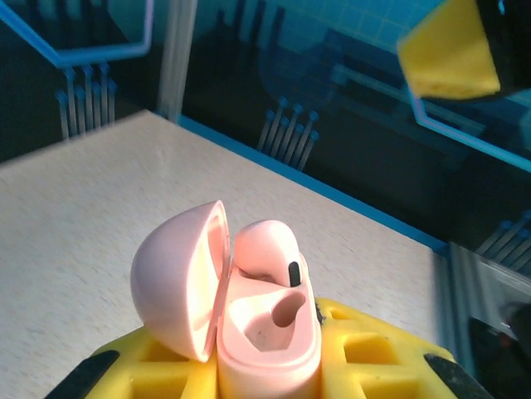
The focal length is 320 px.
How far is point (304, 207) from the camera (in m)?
0.643
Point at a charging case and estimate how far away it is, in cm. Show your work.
Location: (265, 332)
Opposite edges: (154, 231), (318, 376)
Span in pixels = sqrt((318 - 154)^2 + (376 - 231)^2) = 219 px
True span: about 4.1 cm
Distance = focal length * true span / span in pixels = 320 * 4.1 / 219 = 6.0 cm
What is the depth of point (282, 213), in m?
0.607
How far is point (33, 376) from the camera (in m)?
0.300
